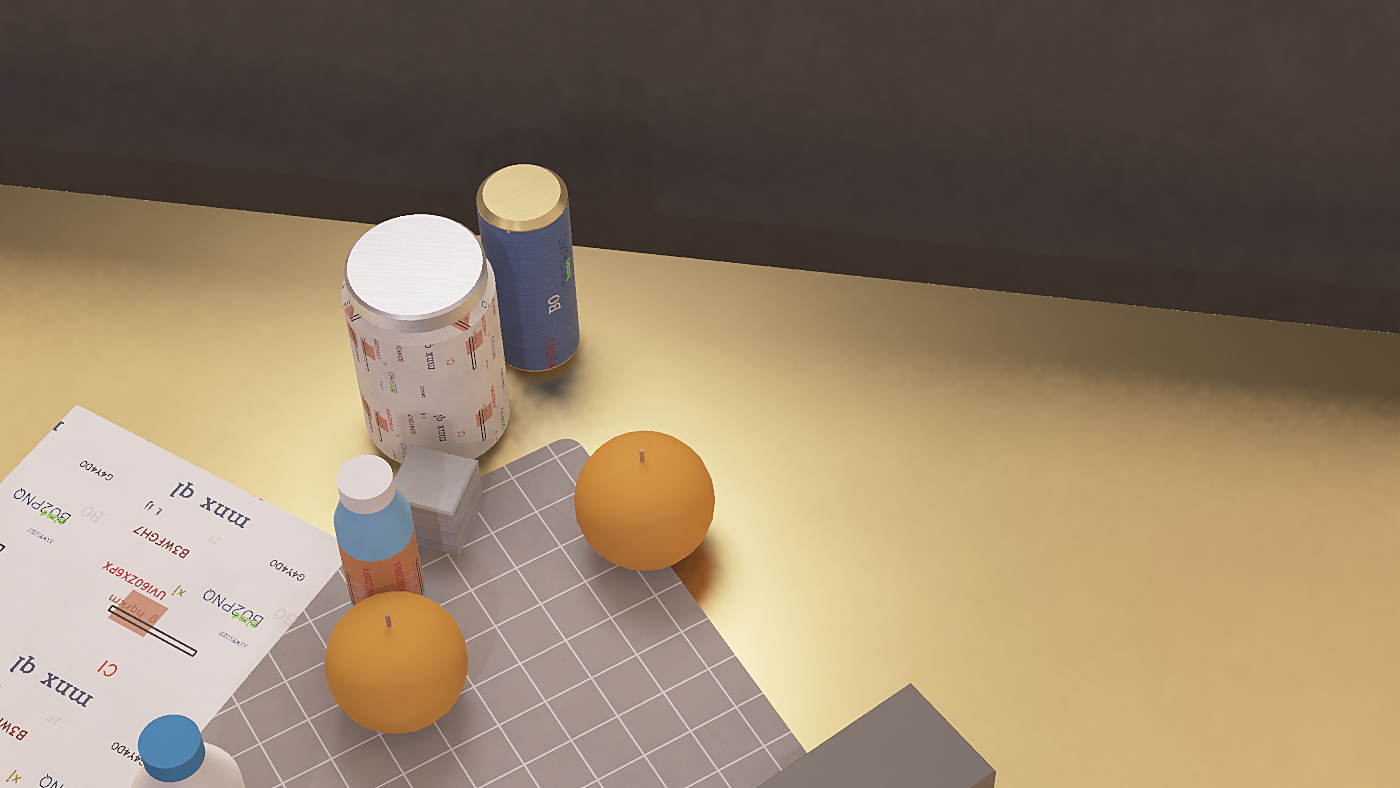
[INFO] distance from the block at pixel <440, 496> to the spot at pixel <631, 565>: 12 cm
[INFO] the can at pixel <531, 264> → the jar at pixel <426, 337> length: 9 cm
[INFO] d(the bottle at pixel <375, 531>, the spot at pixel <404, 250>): 17 cm
